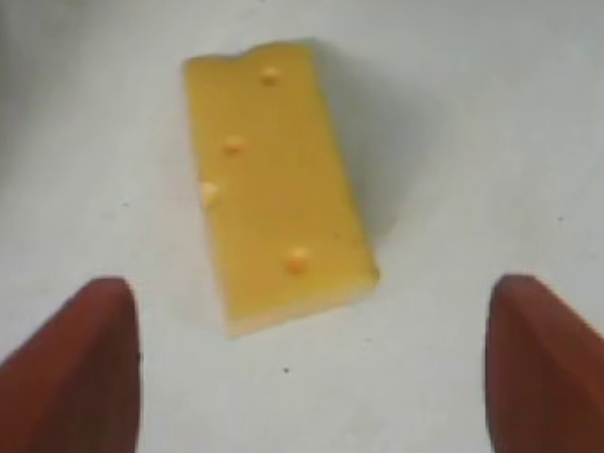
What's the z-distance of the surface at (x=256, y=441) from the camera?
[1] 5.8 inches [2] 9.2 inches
[2]
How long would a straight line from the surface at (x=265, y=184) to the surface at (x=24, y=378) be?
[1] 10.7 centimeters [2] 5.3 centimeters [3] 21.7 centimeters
[1]
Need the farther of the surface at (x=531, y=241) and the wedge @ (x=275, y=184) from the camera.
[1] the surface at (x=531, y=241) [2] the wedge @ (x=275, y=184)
[1]
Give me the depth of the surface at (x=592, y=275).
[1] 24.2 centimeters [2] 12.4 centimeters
[1]
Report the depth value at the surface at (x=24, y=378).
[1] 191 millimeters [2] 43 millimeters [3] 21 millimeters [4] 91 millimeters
[4]
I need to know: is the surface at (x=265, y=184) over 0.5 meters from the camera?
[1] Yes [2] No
[2]
